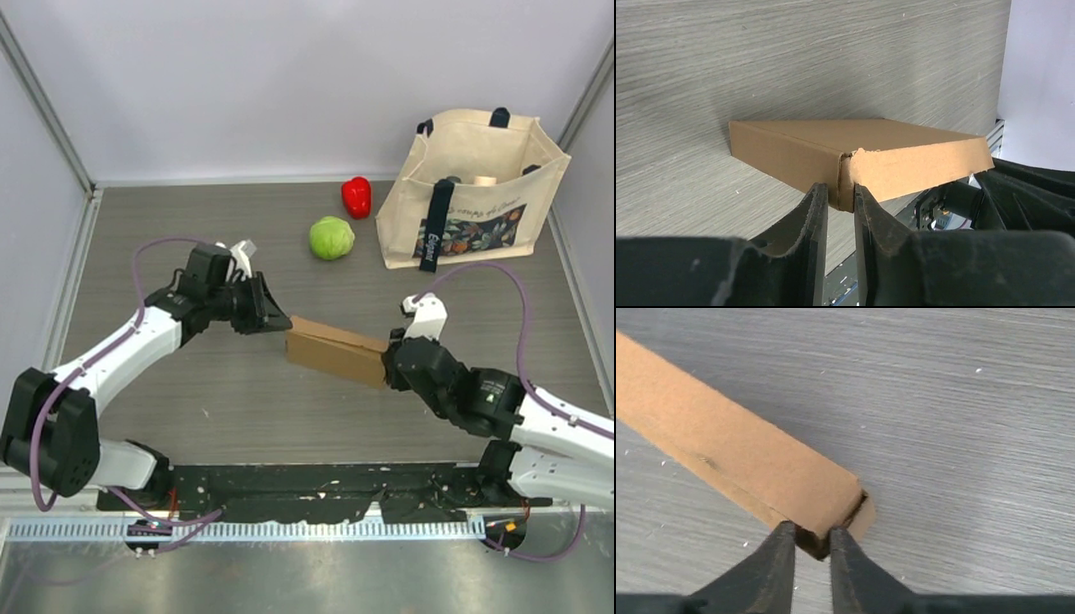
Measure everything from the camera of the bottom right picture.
Q1. Please say whether the box located at 698,438 lies to the right of the robot's hand.
A1. No.

Q2. Where along the depth axis is the box located at 698,438, counting from the camera? A rough figure will do. Spell it out.
A2. Six inches.

